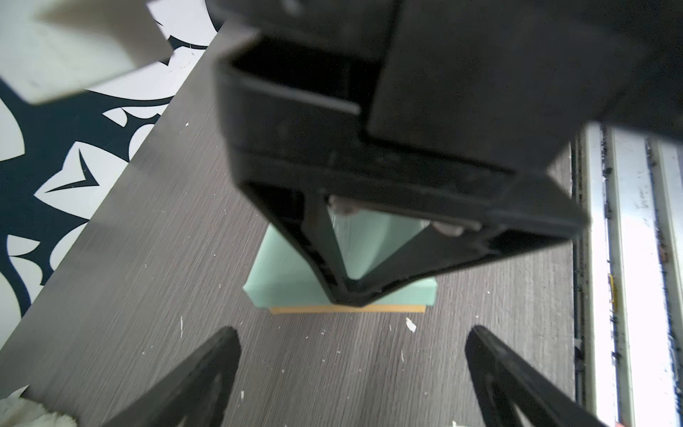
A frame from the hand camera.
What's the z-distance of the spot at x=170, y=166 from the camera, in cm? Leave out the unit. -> 44.2
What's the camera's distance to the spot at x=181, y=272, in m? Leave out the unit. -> 0.323
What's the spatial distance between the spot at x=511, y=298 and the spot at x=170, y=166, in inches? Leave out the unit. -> 21.3
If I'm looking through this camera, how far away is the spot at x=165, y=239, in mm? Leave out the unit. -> 362
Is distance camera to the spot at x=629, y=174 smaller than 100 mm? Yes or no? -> no
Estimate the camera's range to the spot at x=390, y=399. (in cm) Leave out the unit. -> 19.5
